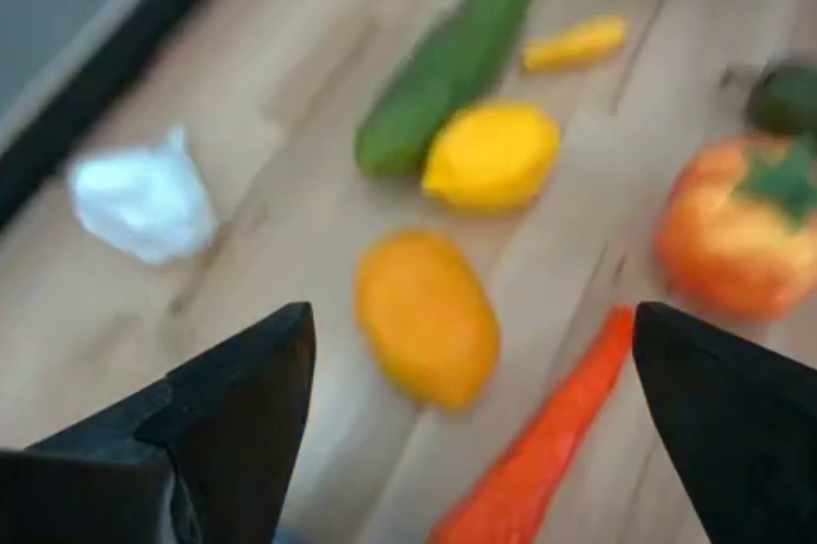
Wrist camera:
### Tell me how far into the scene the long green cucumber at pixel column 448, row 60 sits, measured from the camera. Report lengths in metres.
0.292m

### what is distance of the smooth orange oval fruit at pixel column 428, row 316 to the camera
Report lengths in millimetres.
233mm

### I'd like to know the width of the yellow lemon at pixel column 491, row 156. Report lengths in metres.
0.056m

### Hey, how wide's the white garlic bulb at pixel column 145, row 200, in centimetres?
5.7cm

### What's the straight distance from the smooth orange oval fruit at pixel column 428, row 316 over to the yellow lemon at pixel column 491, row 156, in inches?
3.3in

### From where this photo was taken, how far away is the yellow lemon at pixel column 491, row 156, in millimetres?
270mm

